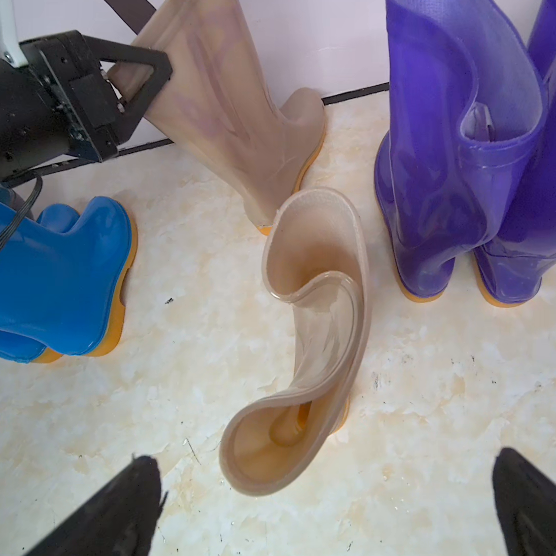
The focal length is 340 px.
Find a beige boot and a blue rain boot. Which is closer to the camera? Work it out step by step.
Beige boot: pixel (215, 111), depth ≈ 32.0 cm
Blue rain boot: pixel (42, 293), depth ≈ 38.3 cm
Compare the depths: 32.0 < 38.3
Closer to the camera: beige boot
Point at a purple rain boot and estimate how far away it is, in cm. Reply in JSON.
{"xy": [465, 83], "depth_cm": 19.8}
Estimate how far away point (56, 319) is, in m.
0.40
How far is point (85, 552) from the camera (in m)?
0.07
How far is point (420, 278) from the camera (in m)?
0.36
